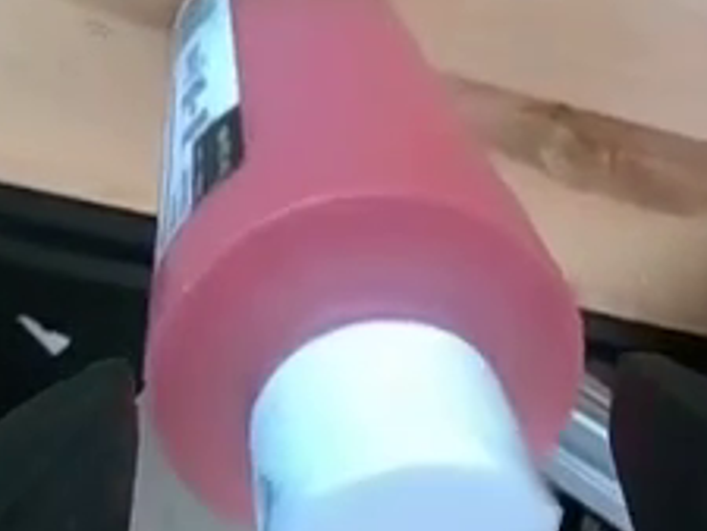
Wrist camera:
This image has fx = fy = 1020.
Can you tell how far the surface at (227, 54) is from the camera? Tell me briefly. Somewhere near 16.0 centimetres.
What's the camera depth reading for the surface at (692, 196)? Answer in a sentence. It's roughly 26.4 centimetres from the lens.
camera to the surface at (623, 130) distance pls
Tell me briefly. 25.3 centimetres, roughly.
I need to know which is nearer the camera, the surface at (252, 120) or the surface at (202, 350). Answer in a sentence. The surface at (202, 350) is closer to the camera.
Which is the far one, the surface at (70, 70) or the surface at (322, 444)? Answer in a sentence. The surface at (70, 70), it's more distant.
